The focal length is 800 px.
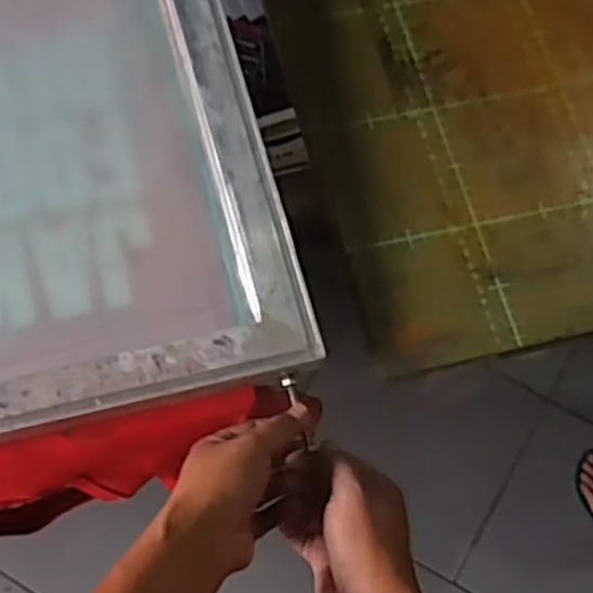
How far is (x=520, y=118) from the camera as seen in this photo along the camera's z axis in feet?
2.151

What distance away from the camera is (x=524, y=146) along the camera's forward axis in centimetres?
64.5

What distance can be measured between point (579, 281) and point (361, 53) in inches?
9.51

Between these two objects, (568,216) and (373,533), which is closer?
(373,533)

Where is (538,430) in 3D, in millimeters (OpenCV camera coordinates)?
(443, 257, 1504)

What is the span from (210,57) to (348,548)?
14.08 inches

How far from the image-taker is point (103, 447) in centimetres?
53.2

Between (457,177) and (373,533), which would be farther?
(457,177)

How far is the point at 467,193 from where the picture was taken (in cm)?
61.7

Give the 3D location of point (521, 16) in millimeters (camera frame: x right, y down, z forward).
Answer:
(173, -213, 695)

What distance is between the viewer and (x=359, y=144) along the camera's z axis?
62.6cm

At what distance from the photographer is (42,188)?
1.911 ft

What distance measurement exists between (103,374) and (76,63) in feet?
0.843

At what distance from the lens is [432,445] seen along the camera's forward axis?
145.2cm

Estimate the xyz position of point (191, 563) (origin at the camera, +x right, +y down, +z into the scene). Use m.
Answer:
(-0.057, 0.147, 0.416)

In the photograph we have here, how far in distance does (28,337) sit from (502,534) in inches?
44.40

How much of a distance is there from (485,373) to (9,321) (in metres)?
1.119

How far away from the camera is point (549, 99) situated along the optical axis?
662 millimetres

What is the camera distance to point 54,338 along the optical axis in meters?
0.540

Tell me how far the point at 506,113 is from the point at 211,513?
0.396 meters
